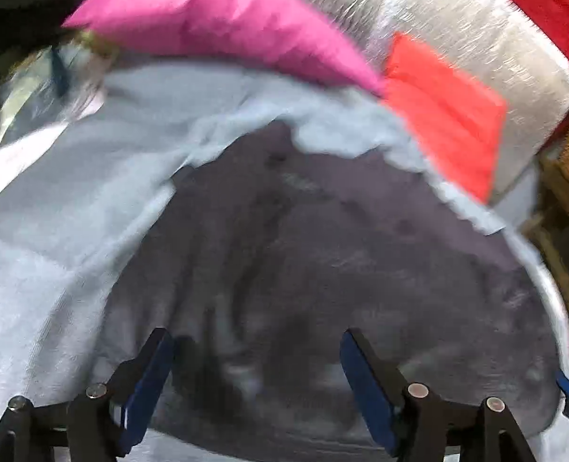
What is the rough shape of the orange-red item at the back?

Rectangular

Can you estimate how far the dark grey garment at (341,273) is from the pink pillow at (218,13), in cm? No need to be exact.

26cm

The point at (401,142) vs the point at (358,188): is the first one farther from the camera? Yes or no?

Yes

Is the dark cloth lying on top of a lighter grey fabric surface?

Yes, it is.

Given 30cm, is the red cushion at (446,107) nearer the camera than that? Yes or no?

No

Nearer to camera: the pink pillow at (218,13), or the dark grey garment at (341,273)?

The dark grey garment

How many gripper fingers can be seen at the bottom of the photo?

There are two gripper fingers.

